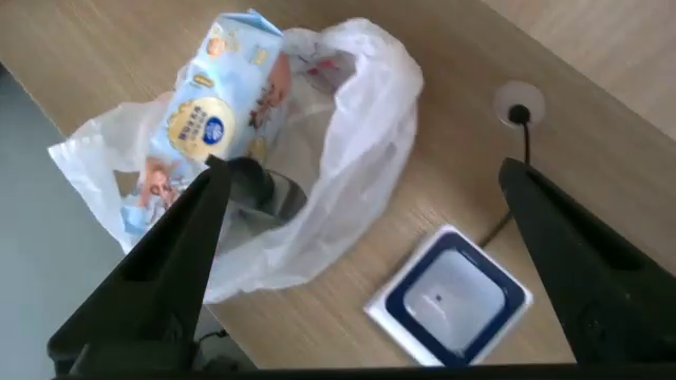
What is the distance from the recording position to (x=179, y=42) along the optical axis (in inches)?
16.44

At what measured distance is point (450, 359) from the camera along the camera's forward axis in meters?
0.28

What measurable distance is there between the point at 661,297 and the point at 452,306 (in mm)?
230

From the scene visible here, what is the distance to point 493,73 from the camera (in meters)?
0.39

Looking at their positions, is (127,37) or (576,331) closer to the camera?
(576,331)

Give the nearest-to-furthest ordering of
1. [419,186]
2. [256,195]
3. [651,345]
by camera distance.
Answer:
1. [651,345]
2. [256,195]
3. [419,186]

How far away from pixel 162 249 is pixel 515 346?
0.35 m

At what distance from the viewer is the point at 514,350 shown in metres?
0.32

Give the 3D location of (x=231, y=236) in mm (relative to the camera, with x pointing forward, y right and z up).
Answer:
(295, -90, -39)

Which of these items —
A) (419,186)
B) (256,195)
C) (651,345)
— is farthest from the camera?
(419,186)

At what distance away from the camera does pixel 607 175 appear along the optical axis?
356 mm

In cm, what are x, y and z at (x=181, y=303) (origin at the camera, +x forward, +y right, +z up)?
(8.1, -3.7, -2.6)

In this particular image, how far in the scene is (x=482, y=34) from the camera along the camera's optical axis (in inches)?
15.98

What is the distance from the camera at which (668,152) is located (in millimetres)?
357

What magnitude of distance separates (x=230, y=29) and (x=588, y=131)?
0.38m

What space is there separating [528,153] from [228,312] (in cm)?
35.3

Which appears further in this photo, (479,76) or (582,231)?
(479,76)

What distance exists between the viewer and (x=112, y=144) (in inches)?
12.39

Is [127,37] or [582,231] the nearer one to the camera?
[582,231]

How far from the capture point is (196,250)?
0.09 metres

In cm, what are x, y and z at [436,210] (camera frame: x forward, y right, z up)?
(35.8, 10.4, -2.0)

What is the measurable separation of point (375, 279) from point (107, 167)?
0.27 m
